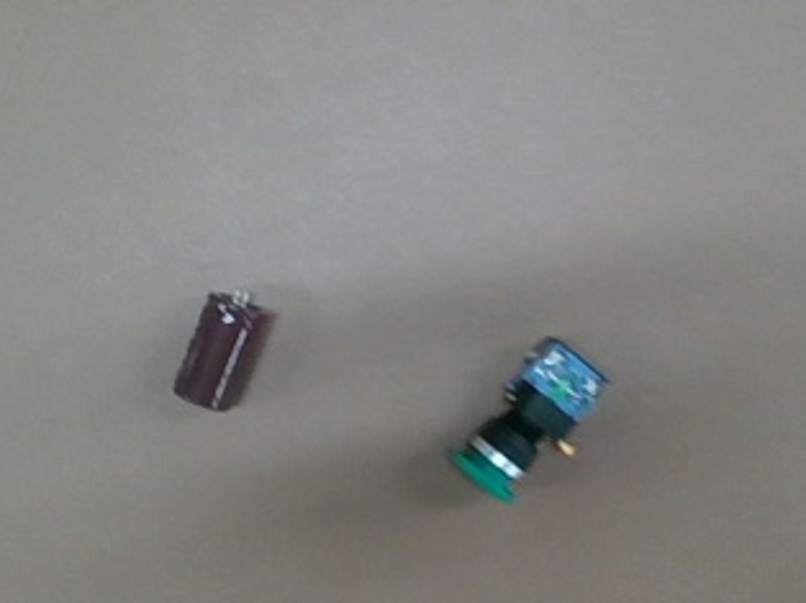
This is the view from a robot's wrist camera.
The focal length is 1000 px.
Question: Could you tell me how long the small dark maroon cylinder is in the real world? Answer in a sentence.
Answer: My estimate is 5.8 centimeters.

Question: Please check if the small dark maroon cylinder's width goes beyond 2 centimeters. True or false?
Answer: True.

